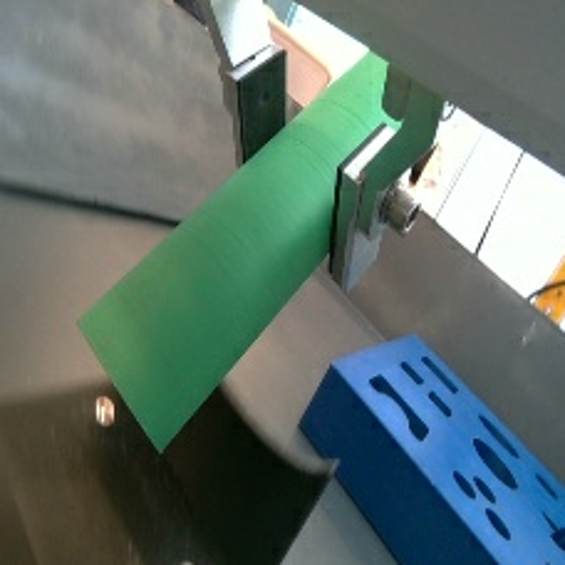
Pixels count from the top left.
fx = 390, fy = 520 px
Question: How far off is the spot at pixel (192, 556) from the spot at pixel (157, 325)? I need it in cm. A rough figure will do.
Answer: 11 cm

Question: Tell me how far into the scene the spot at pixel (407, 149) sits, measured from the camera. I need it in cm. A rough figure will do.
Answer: 10 cm

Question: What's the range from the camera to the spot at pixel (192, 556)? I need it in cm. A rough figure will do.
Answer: 17 cm

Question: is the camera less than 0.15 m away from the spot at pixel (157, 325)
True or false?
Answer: true

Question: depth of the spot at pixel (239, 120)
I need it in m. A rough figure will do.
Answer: 0.14 m

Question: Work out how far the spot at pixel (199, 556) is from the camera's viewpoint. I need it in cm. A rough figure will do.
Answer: 18 cm

